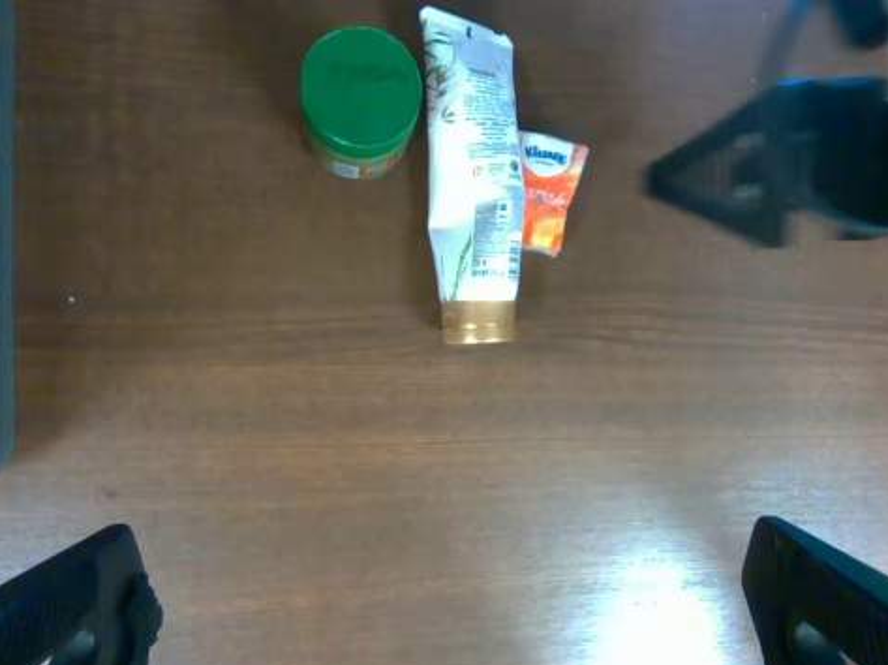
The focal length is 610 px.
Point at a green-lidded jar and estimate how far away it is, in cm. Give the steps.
Position in the image: (361, 76)
Endpoints: (303, 102), (421, 102)
Size in pixels = 421 - 303 = 118 px
Real size ≈ 6.4 cm
Distance from the camera = focal length × real size / size in pixels = 610 × 6.4 / 118 = 33.1 cm
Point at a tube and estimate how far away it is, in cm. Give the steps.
Position in the image: (477, 188)
Endpoints: (430, 176), (520, 173)
Size in pixels = √((520 - 430)² + (176 - 173)²) = 90 px
Real size ≈ 5.7 cm
Distance from the camera = focal length × real size / size in pixels = 610 × 5.7 / 90 = 38.6 cm
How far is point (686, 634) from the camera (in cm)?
46.4
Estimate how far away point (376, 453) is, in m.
0.421
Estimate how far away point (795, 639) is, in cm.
8.3
